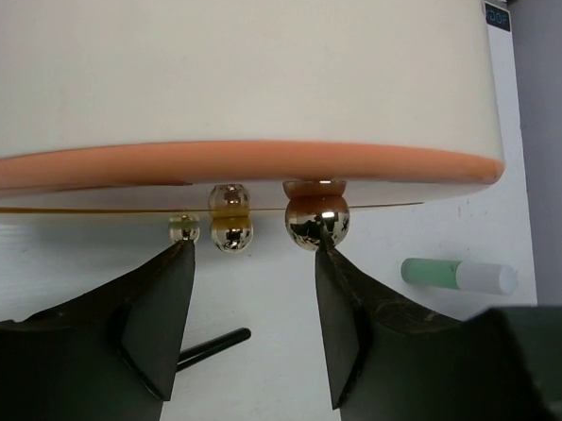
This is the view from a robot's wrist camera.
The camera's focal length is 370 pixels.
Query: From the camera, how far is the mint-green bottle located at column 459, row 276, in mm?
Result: The camera is 393 mm from the mint-green bottle located at column 459, row 276.
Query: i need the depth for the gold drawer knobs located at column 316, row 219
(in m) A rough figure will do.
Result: It's 0.13 m away.
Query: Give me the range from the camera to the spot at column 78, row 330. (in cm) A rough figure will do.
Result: Its depth is about 6 cm.
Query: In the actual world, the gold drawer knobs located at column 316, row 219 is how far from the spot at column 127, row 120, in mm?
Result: My estimate is 71 mm.
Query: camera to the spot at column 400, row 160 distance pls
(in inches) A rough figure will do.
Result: Estimated at 4 in.
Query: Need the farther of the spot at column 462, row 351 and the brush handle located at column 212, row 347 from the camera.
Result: It's the brush handle located at column 212, row 347.
